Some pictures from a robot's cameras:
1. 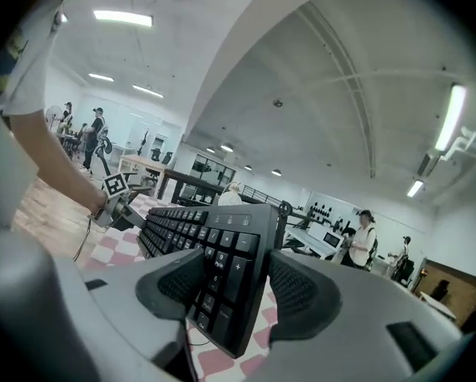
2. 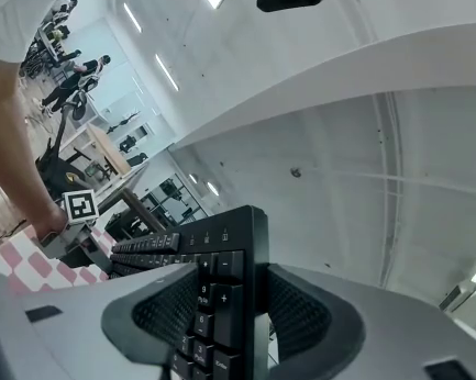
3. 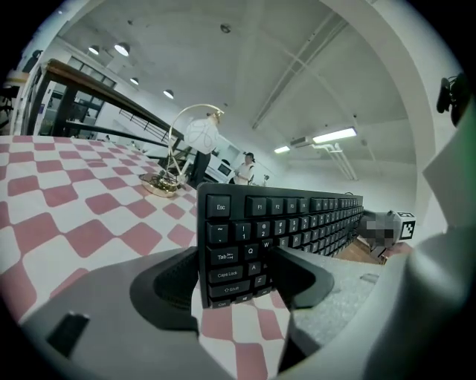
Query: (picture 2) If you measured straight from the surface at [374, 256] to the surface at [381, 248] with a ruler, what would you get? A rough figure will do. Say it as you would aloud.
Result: forty centimetres
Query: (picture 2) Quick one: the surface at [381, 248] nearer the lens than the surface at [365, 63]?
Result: no
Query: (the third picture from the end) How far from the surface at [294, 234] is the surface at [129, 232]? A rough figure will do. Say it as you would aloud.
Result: one hundred ninety-five centimetres
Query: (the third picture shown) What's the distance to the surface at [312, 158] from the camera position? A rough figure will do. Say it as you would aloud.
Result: three hundred ninety-eight centimetres
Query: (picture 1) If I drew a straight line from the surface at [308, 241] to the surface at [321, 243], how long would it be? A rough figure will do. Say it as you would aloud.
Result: thirty-seven centimetres
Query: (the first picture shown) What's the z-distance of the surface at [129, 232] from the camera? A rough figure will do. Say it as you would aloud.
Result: forty-four centimetres
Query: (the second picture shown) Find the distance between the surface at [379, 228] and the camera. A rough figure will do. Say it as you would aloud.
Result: two hundred fifty-five centimetres
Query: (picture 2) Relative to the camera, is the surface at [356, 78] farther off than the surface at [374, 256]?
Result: no
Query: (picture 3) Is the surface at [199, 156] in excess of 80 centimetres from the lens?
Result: yes
